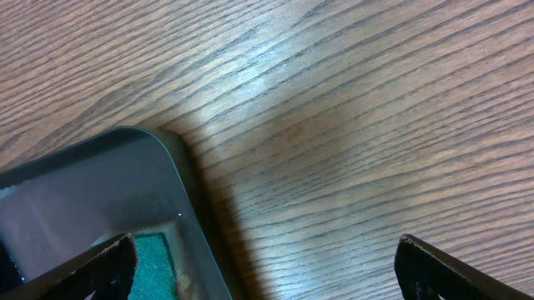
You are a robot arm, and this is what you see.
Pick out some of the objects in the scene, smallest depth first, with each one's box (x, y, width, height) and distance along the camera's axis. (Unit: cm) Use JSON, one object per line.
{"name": "dark gray plastic tray", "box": [0, 127, 244, 172], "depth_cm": 20.3}
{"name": "green sponge", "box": [128, 233, 50, 67], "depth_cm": 20.4}

